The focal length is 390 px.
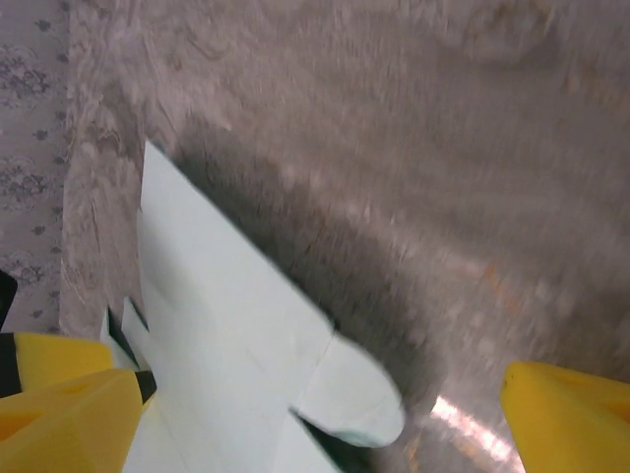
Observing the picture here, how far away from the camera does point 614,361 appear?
0.089 m

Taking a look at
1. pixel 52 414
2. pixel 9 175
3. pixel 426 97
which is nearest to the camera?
pixel 52 414

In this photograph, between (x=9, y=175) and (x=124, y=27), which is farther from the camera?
(x=9, y=175)

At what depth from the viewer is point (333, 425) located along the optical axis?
131mm

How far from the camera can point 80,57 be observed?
0.358m

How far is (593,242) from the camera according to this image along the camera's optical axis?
0.297 feet

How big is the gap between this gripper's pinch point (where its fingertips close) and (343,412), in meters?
0.043

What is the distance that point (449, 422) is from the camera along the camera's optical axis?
0.388 feet

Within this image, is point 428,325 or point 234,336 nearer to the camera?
point 428,325

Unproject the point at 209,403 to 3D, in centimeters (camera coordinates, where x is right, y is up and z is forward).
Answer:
(-5.9, -9.2, 21.2)

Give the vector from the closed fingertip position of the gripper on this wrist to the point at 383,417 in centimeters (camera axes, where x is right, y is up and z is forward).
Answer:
(2.0, -2.1, 2.6)

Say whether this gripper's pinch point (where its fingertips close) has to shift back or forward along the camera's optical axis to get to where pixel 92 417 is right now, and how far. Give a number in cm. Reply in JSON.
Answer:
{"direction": "back", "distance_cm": 1.7}

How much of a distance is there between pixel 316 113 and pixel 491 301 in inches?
3.67

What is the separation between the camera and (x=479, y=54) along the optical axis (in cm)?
10.7

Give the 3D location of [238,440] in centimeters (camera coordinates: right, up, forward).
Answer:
(-3.9, -10.2, 19.2)

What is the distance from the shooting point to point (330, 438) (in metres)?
0.152

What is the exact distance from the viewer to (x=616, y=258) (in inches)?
3.45

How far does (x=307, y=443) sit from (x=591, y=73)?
14.7cm

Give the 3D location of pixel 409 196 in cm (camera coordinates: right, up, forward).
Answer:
(3.0, 1.3, 12.4)

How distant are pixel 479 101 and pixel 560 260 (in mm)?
48

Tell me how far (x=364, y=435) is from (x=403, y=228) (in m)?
0.069

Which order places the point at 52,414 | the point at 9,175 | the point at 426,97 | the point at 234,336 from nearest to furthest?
the point at 52,414
the point at 426,97
the point at 234,336
the point at 9,175

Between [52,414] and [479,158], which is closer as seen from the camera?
[52,414]

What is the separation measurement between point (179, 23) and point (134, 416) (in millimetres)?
217

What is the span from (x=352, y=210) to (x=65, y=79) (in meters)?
0.451

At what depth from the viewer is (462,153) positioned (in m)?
0.112

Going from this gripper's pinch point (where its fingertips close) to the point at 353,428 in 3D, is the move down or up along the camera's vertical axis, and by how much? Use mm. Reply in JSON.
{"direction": "down", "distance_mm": 28}
